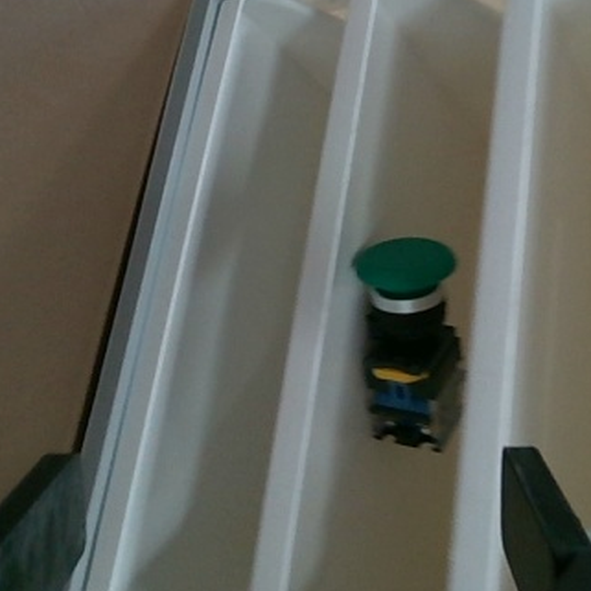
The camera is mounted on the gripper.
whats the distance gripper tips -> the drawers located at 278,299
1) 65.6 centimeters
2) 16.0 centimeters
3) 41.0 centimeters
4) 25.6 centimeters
2) 16.0 centimeters
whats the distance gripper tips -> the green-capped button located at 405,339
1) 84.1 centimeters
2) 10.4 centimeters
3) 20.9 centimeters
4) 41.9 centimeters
2) 10.4 centimeters
